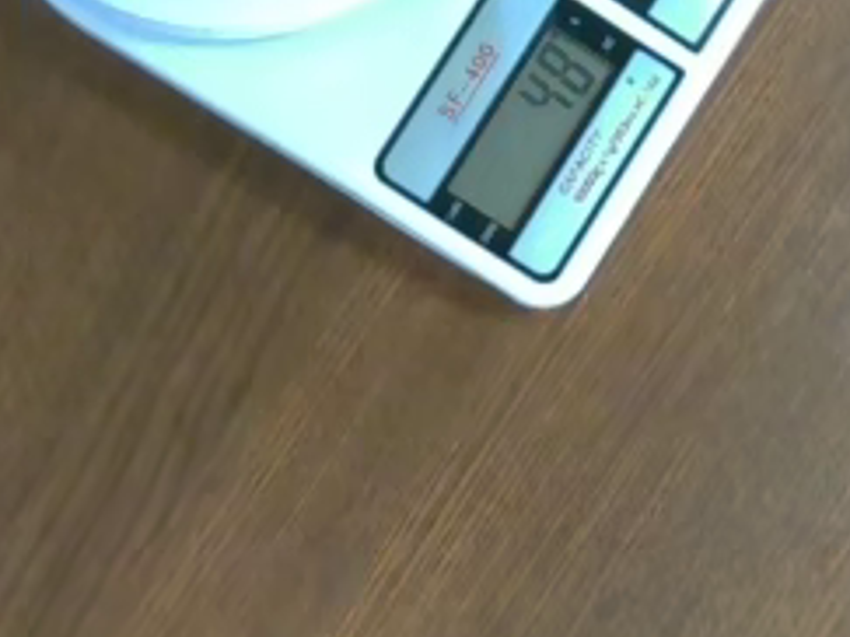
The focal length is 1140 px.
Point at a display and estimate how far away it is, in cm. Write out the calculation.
Position in the image: (564, 75)
Opposite edges: (480, 211), (583, 48)
Apparent span = sqrt((583 - 480)^2 + (211 - 48)^2) = 193 px
Actual span: about 5.1 cm
Depth = focal length * actual span / apparent span = 1140 * 5.1 / 193 = 30.1 cm
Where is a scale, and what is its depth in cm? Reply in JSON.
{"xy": [463, 43], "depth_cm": 29.4}
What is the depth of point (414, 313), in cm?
31.1
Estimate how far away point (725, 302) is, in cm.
30.8
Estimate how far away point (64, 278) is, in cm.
31.5
